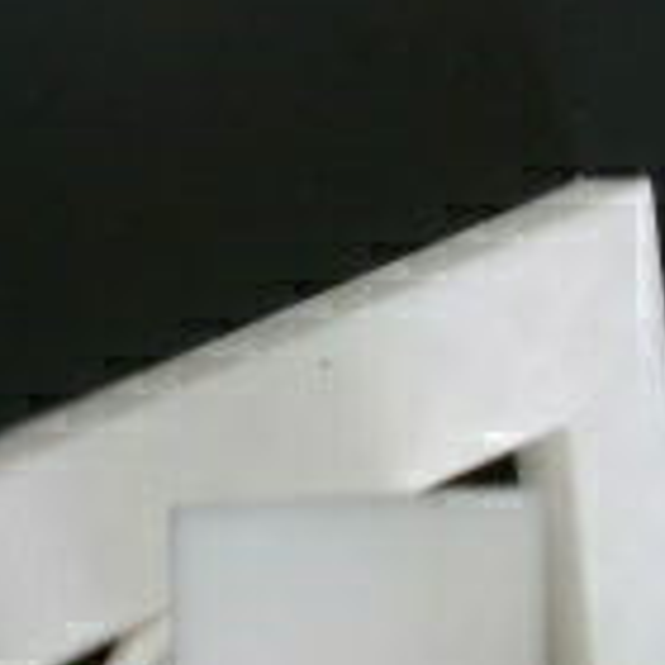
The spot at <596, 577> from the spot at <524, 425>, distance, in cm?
2cm
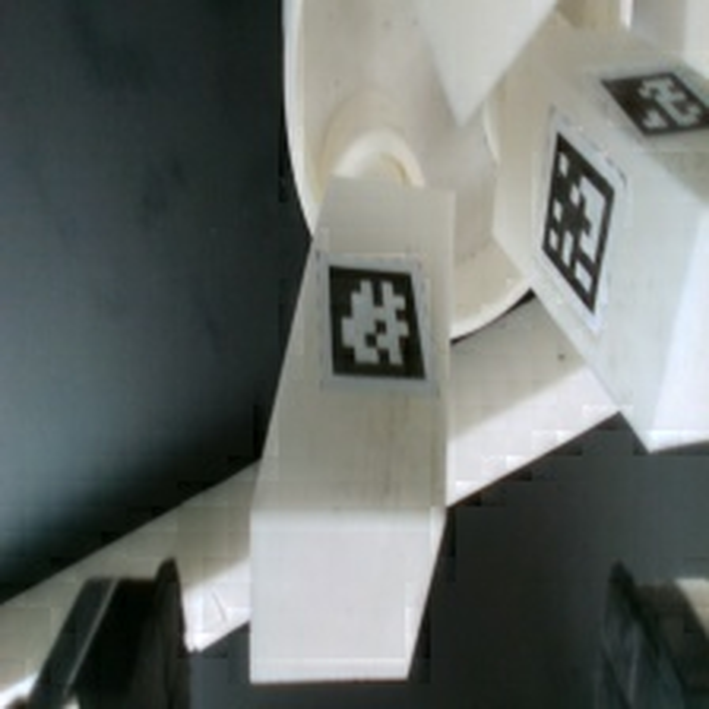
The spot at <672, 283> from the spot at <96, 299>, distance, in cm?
18cm
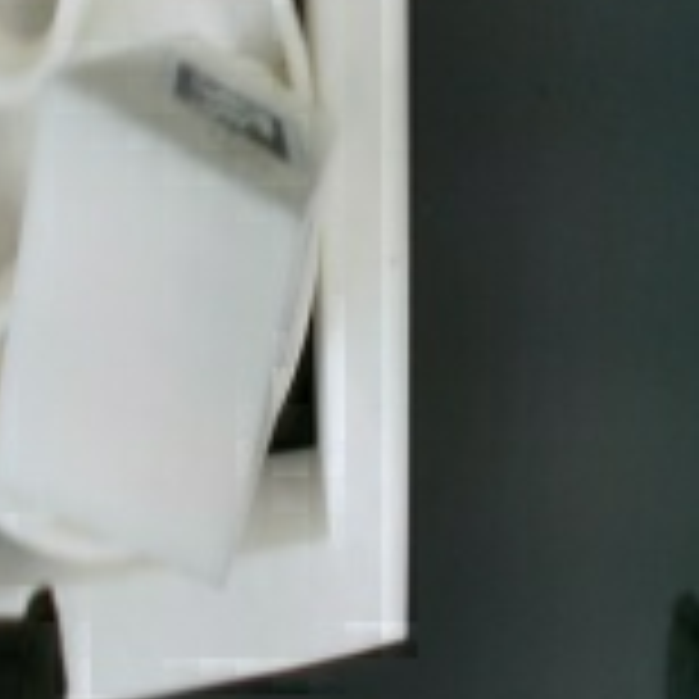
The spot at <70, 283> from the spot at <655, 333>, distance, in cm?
18cm
